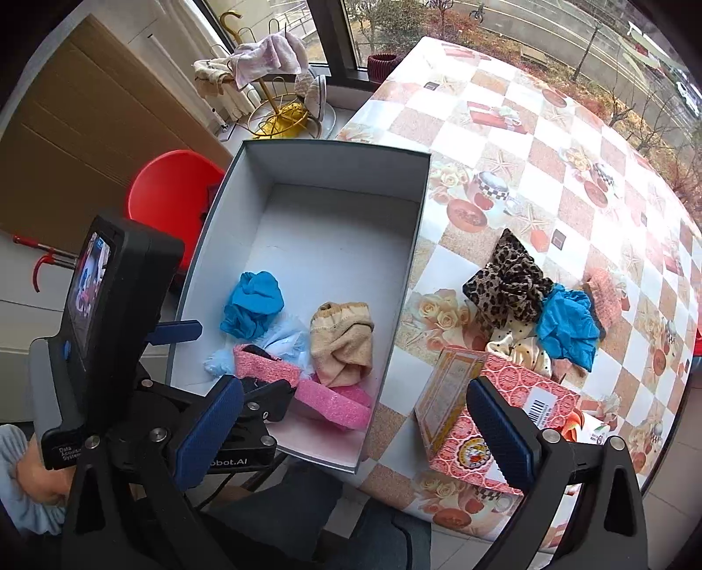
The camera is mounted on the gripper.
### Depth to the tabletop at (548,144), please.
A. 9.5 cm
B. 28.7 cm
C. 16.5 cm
B. 28.7 cm

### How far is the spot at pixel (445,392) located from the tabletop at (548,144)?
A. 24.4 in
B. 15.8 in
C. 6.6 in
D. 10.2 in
B. 15.8 in

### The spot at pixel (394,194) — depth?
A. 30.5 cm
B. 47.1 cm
A. 30.5 cm

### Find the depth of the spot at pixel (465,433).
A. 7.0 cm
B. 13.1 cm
B. 13.1 cm

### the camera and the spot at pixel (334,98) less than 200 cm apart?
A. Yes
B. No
A. Yes

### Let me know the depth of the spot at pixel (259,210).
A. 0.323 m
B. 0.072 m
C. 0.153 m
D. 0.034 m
A. 0.323 m

